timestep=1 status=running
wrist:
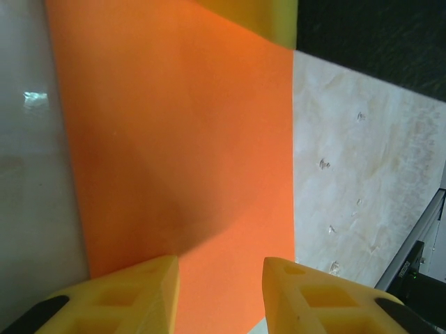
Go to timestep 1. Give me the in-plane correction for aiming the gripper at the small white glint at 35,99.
Left by 0.040 metres, then up by 0.060 metres
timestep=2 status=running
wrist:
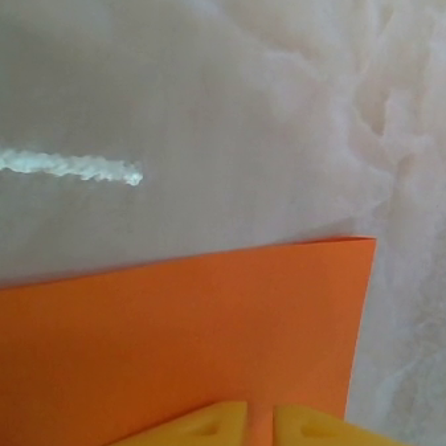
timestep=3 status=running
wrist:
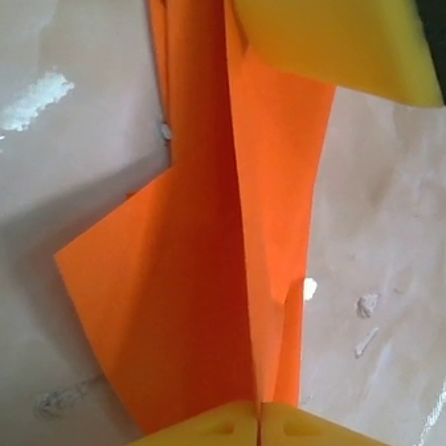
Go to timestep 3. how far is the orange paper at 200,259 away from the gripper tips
About 0.033 metres
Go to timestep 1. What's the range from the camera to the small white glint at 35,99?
About 0.058 metres
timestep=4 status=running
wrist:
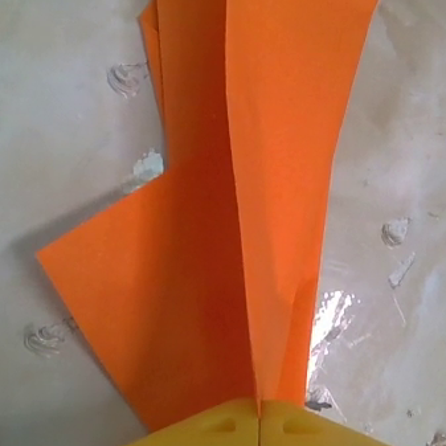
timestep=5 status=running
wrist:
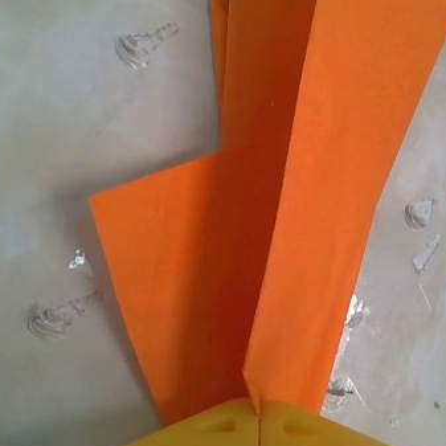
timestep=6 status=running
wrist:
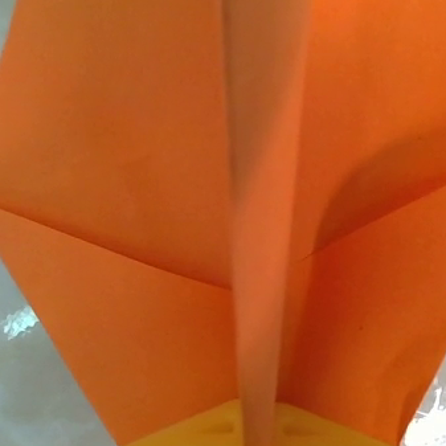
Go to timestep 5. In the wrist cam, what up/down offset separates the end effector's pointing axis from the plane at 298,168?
Up by 0.037 metres
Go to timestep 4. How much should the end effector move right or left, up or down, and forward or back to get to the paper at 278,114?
Right by 0.004 metres, then up by 0.045 metres, then forward by 0.048 metres
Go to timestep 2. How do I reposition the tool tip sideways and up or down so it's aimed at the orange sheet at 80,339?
Left by 0.023 metres, then up by 0.032 metres
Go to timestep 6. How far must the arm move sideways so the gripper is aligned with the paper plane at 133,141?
Left by 0.021 metres
